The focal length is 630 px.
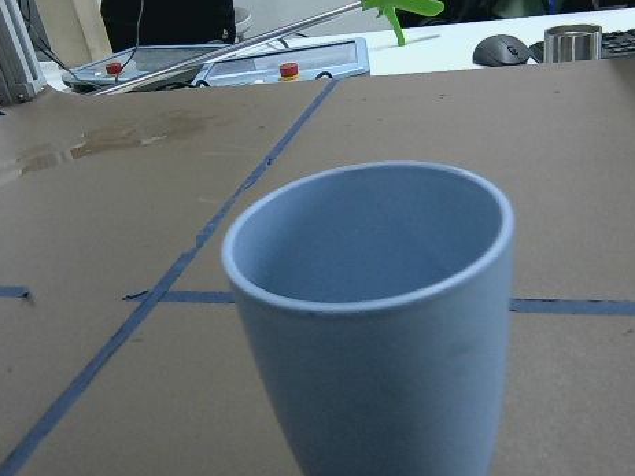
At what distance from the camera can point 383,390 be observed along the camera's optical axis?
5.88 inches

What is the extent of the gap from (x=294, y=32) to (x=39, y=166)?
66.4 cm

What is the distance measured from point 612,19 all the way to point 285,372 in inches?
45.78

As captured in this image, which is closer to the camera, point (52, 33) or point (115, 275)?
point (115, 275)

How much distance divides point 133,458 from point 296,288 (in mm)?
109

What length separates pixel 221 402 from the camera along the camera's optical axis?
27.5 cm

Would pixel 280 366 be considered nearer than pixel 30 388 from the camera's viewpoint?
Yes

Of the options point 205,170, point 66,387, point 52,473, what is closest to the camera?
point 52,473

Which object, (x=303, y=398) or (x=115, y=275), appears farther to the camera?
(x=115, y=275)

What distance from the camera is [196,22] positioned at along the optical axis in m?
1.742

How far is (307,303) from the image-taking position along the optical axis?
0.141 metres

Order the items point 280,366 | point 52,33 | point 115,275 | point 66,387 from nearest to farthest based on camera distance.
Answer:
point 280,366, point 66,387, point 115,275, point 52,33

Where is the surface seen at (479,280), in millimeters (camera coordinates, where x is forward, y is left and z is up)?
(144, -37, -10)

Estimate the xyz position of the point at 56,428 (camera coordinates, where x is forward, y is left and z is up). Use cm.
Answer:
(27.9, 11.1, -8.1)

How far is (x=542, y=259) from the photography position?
1.075 feet

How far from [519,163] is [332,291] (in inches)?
10.53

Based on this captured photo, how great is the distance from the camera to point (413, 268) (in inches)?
8.15

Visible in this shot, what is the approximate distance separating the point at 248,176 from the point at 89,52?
111.1 cm

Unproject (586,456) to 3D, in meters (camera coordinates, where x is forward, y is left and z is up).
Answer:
(0.220, -0.094, -0.076)

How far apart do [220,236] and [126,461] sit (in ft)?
0.586

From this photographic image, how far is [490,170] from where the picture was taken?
0.431 meters

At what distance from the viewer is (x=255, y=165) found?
0.507 metres

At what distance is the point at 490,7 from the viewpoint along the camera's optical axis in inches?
56.04
